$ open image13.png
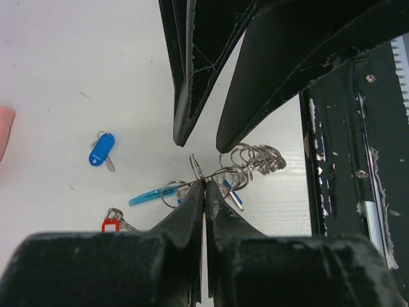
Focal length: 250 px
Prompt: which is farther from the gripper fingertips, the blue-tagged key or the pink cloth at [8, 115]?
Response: pink cloth

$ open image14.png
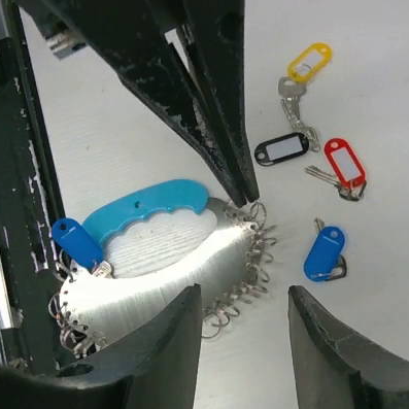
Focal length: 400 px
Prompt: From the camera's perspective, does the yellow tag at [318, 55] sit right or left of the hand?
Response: right

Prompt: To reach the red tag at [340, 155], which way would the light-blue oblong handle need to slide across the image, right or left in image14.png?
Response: right

